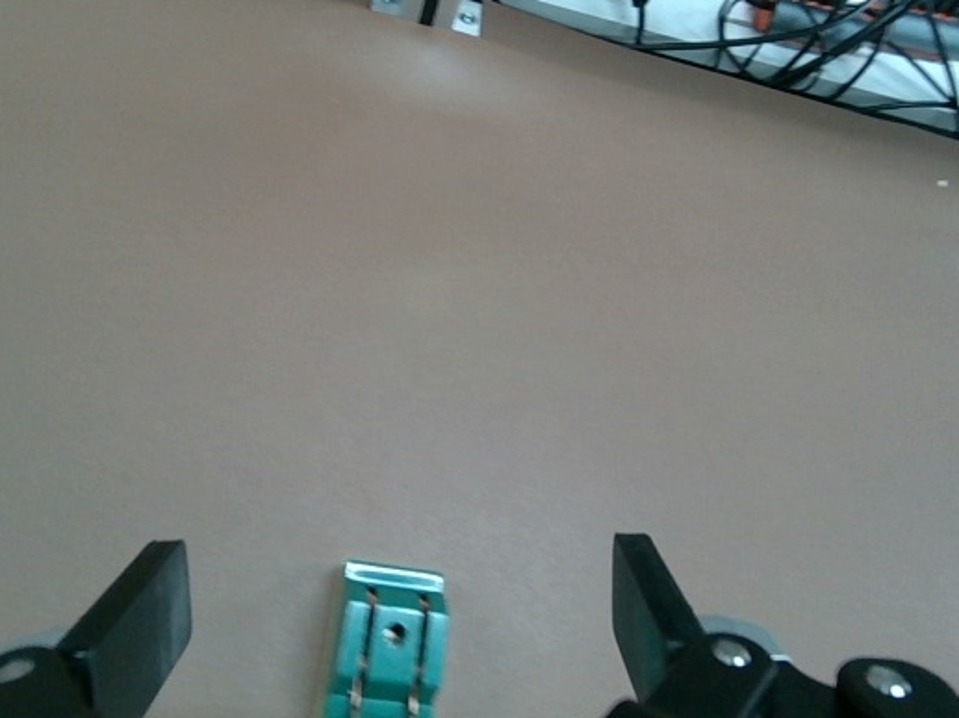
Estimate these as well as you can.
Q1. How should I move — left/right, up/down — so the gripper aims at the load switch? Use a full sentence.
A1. In the wrist camera view, aligning the jaws with the load switch takes a move of 12 mm left and 94 mm down.

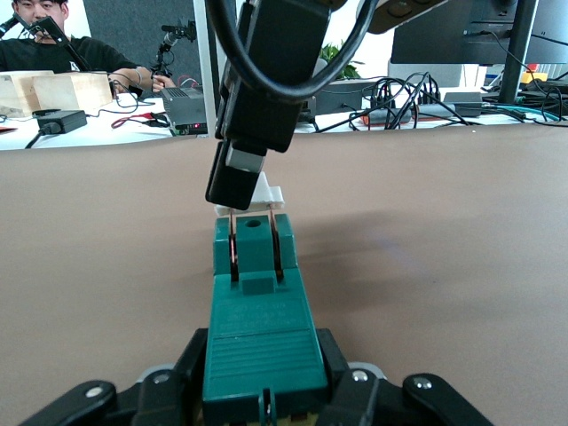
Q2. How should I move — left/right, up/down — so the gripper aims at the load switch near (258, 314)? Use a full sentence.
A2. In the wrist camera view, aligning the jaws with the load switch near (258, 314) takes a move of 1 mm left and 24 mm up.

